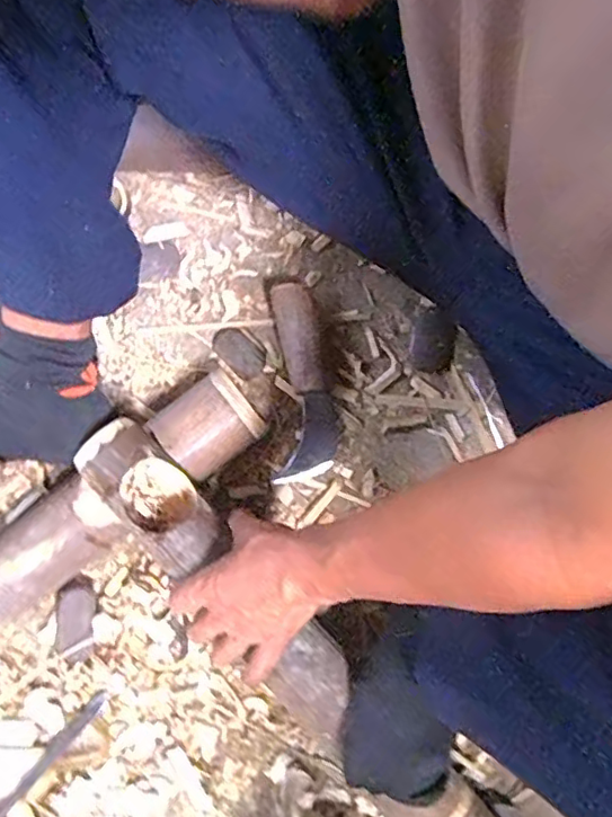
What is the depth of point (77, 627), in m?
0.586
